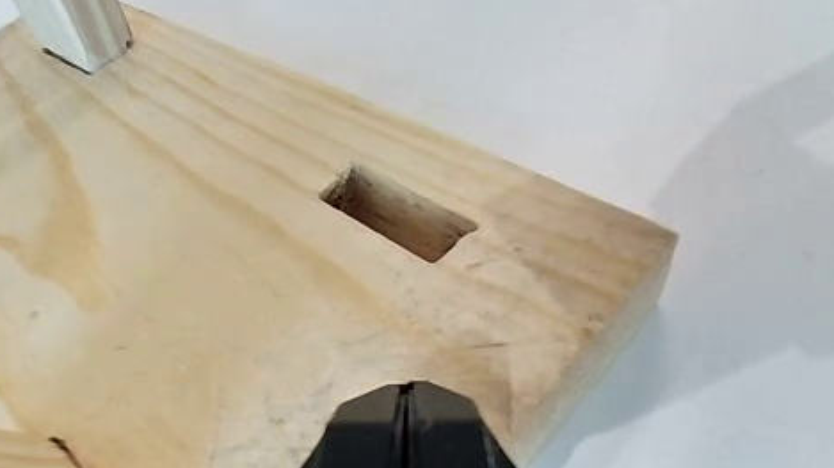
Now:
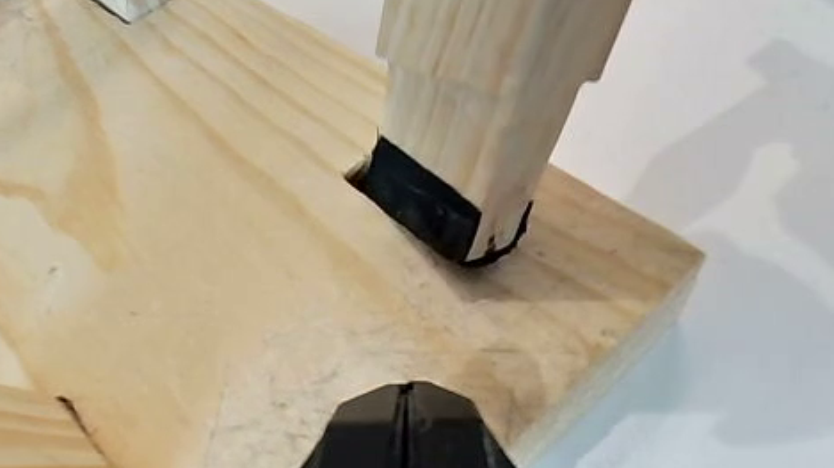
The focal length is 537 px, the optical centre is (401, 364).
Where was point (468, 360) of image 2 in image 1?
moved
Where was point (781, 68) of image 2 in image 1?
[743, 114]
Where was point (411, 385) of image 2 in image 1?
on the gripper
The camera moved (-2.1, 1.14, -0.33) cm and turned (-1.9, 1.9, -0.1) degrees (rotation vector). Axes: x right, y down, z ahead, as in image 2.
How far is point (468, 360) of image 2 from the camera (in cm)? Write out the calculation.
Match in image 1: it moved, so can't triangulate
Depth by eye ~ 10.8 cm
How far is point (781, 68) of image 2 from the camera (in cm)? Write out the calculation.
Match in image 1: (743, 114)
Lens distortion: small
With the camera's turn undone = (743, 114) rotated by (1.9, -1.9, 0.1) degrees = (724, 98)
Parallax in x = 724 - 781 = -57 px
Pixels from centre = 724 - 401 = 323 px
Depth = (focal length * move right - pixels from centre * move ahead) / parallax = (537 * (-2.1) - 323 * (-0.33)) / (-57) = (-1127.7 - (-106.59)) / (-57) = -1021.11 / (-57) = 17.9 cm
